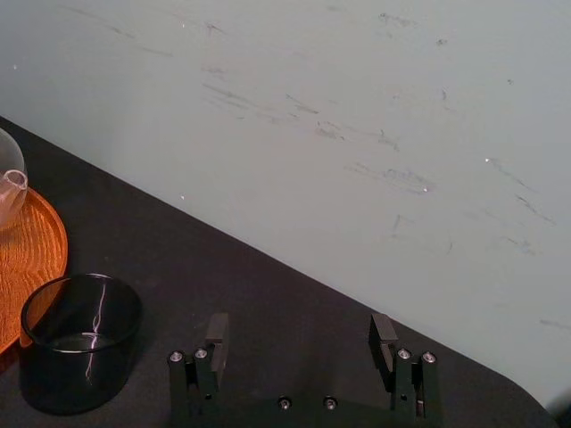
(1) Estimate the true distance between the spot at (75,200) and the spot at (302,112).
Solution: About 0.27 m
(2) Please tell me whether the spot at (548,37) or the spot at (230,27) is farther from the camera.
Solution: The spot at (230,27)
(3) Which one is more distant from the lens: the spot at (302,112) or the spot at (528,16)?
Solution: The spot at (302,112)
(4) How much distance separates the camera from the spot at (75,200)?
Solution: About 0.40 m
